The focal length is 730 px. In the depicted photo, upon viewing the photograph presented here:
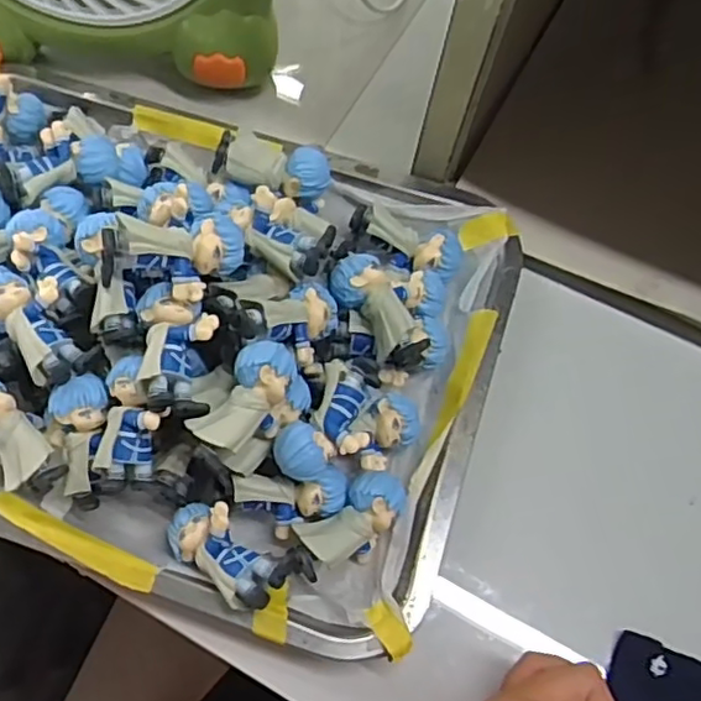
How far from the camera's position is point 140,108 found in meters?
0.43

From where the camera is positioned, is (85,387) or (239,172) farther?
(239,172)

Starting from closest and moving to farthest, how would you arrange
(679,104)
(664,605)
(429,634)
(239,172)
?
1. (429,634)
2. (239,172)
3. (664,605)
4. (679,104)

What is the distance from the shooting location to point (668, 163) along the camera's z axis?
0.82 metres

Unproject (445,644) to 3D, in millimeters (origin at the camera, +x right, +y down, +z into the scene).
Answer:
(44, 140, 340)

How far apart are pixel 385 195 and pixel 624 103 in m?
0.55

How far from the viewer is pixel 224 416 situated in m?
0.31

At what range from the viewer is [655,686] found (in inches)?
13.40

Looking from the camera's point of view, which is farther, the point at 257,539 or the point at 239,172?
the point at 239,172

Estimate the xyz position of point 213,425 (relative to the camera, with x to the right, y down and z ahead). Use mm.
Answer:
(-59, 32, 302)

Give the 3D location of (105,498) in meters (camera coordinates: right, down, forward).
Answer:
(-0.123, 0.074, 0.347)

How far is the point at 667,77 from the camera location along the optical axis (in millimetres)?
795

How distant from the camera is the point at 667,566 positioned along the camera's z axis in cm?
48.7

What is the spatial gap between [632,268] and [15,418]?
1.086 ft

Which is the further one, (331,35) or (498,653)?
(331,35)

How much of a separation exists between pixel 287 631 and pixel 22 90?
1.128 ft

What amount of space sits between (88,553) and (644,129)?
75.3cm

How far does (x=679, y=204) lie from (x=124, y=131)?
2.005 ft

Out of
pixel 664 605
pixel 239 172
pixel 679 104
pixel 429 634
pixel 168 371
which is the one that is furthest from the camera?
pixel 679 104

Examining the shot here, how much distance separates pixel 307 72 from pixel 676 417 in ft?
1.07

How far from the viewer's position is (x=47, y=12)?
0.42 m

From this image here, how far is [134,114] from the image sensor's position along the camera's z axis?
42.7 cm

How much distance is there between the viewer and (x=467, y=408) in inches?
14.56
